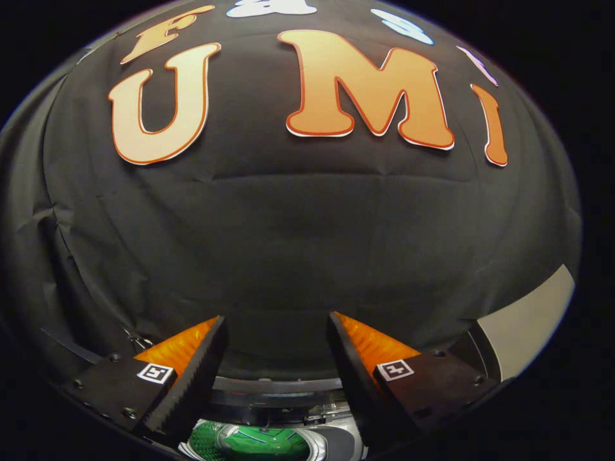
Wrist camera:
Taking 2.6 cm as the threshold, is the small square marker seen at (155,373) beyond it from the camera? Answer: Yes
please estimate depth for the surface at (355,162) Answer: 34.2 cm
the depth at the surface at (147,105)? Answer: 26.0 cm
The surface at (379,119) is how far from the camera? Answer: 30.6 cm
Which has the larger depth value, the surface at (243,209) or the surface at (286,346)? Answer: The surface at (286,346)
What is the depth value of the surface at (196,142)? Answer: 31.2 cm
